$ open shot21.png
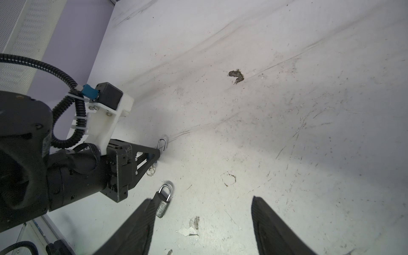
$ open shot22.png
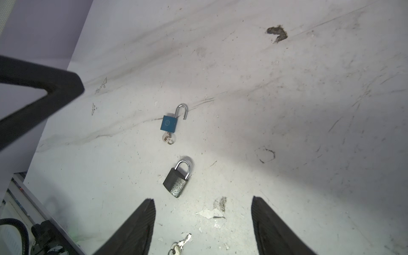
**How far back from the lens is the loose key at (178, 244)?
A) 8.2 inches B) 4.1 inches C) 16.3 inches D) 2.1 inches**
A

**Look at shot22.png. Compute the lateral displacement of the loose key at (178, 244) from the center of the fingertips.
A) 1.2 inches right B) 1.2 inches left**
B

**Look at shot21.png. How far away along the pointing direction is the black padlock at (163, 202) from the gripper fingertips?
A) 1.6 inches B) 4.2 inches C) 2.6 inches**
B

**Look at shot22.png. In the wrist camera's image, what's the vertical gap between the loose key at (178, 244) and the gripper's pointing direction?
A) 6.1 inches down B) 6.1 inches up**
A

